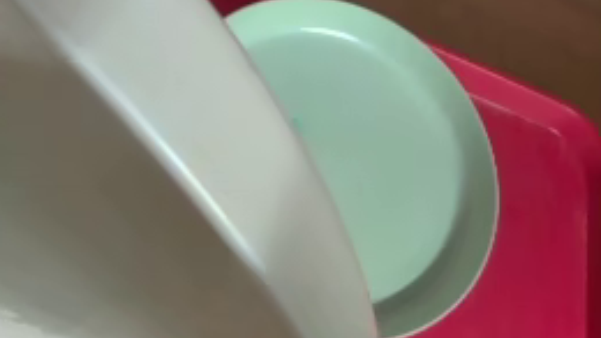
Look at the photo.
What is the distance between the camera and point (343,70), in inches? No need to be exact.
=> It's roughly 17 inches from the lens.
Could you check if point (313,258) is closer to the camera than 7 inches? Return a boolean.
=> True
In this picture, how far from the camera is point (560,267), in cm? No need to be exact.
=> About 44 centimeters from the camera.
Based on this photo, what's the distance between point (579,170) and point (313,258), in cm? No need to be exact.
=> Best guess: 44 centimeters.
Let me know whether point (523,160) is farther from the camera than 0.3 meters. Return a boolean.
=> True
